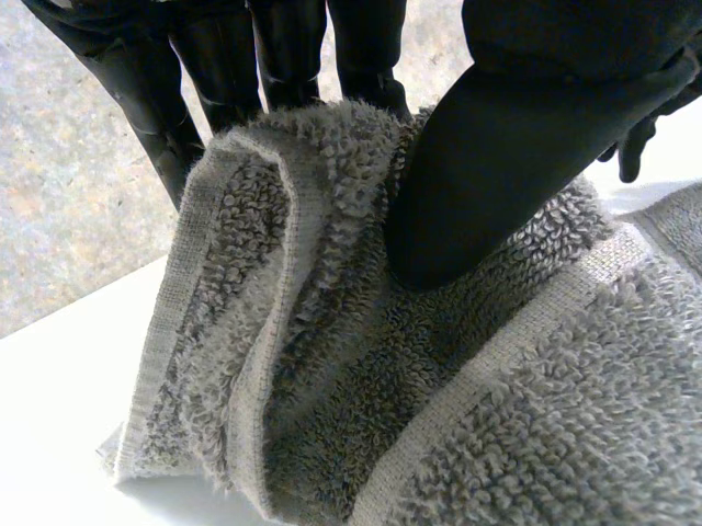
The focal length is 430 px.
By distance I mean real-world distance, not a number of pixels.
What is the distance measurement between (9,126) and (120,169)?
0.131 meters

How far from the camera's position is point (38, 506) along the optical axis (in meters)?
0.281

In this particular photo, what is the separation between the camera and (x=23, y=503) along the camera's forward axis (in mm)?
289

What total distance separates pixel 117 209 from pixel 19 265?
0.146 metres

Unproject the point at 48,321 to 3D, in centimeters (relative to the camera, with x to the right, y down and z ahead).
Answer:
(-42.1, 7.6, 59.2)

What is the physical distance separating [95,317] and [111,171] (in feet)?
0.698

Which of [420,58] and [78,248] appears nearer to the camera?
[78,248]

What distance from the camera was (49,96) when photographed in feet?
1.824

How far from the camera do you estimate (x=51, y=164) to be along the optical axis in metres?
0.574

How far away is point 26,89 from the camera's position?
21.38 inches

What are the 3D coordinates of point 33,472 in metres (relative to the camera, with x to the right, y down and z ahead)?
(-0.234, 0.152, 0.314)

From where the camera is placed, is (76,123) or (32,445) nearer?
(32,445)

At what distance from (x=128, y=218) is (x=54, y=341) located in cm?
20.2

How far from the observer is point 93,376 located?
41.1 cm

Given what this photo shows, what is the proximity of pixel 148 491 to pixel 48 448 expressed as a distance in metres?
0.135

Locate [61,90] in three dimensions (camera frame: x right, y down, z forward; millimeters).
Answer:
(-381, -232, 560)

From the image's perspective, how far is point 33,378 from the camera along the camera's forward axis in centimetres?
45.0

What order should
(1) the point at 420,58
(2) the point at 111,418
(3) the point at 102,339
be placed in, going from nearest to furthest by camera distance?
(2) the point at 111,418 → (3) the point at 102,339 → (1) the point at 420,58

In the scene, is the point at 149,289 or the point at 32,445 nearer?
the point at 32,445

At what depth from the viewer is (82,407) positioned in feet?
1.210

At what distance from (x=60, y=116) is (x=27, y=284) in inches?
9.26

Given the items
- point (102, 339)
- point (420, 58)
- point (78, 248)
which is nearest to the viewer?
point (102, 339)

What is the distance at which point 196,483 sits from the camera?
251 millimetres
